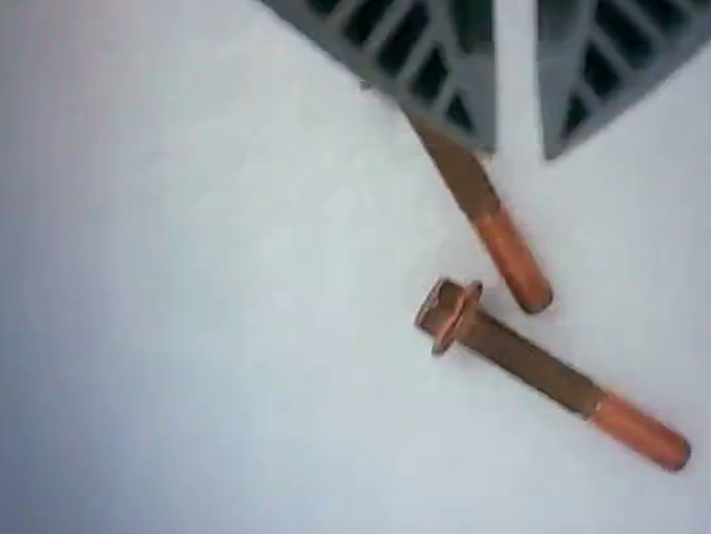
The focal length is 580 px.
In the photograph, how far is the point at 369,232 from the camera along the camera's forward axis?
0.325 metres

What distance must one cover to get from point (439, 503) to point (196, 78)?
275 mm

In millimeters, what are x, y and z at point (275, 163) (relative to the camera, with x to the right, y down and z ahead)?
(-46, -59, 337)

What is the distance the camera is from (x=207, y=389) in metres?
0.306

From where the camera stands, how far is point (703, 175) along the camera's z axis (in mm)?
324

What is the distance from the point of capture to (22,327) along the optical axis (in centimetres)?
31.9

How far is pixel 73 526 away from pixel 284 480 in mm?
107

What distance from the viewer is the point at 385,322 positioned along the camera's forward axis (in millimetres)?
311

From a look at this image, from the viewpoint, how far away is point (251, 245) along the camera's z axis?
0.325 m

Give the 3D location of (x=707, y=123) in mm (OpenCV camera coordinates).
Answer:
(199, -81, 332)

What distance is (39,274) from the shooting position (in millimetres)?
326

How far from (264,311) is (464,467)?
0.130 m

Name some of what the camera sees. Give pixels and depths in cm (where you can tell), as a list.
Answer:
- white sheet [135, 346]: 31.4 cm
- bolt [491, 236]

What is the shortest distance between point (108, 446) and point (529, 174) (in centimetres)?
26.8

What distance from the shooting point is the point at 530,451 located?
0.292 metres
